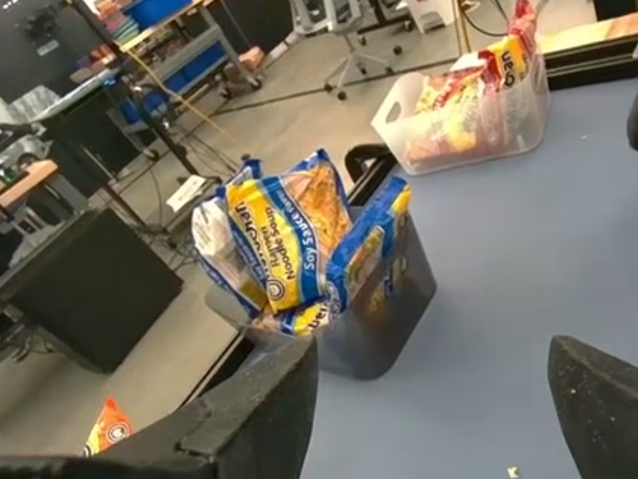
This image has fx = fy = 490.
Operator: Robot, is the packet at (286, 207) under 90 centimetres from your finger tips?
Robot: yes
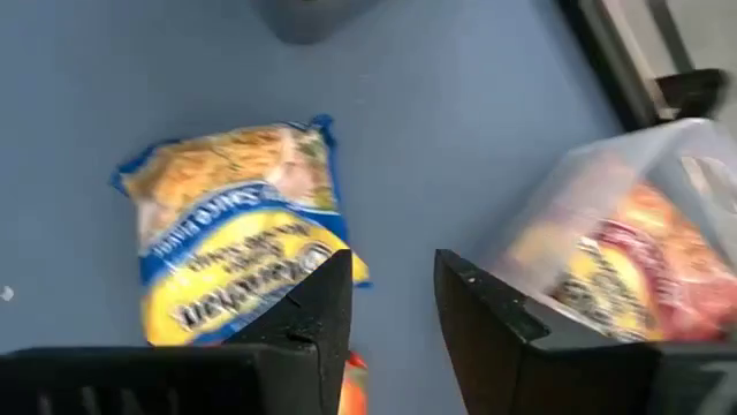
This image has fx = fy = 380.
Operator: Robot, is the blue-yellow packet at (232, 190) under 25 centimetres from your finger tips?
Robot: yes
